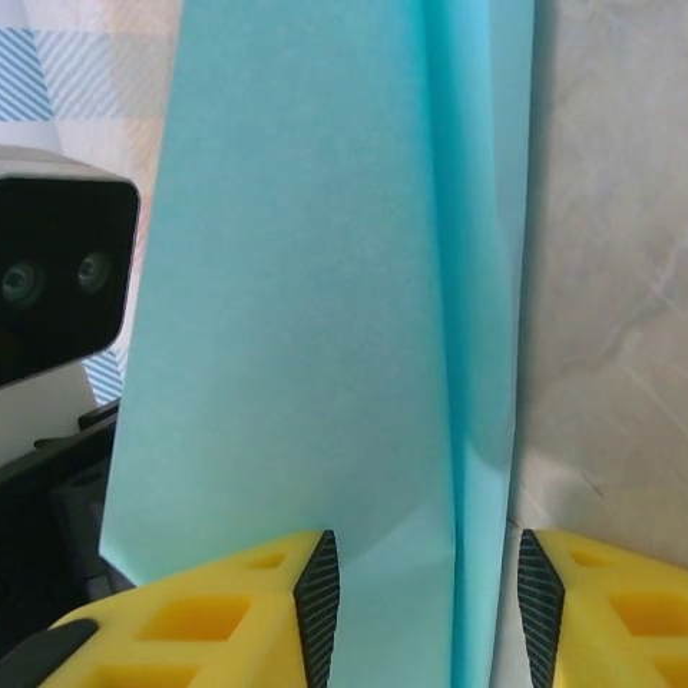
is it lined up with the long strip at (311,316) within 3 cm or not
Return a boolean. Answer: false
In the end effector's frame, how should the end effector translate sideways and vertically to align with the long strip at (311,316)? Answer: 1.8 cm left and 3.8 cm up
